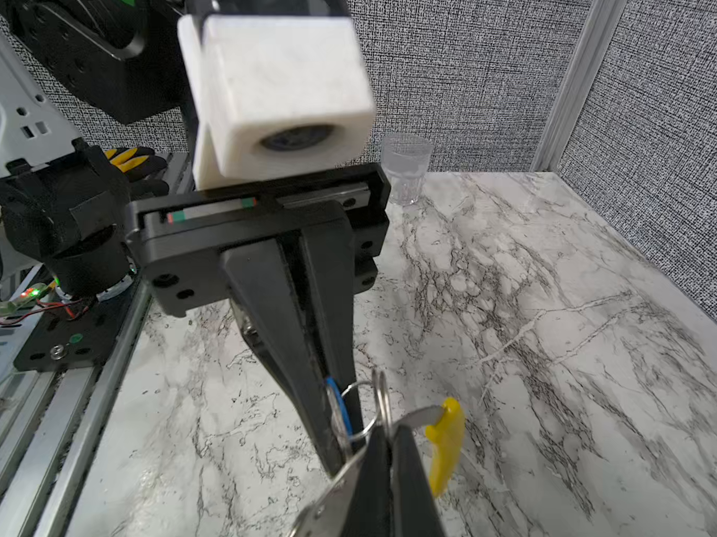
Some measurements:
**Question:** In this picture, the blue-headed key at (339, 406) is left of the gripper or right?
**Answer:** left

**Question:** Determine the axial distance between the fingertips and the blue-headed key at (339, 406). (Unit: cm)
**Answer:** ~2.1cm

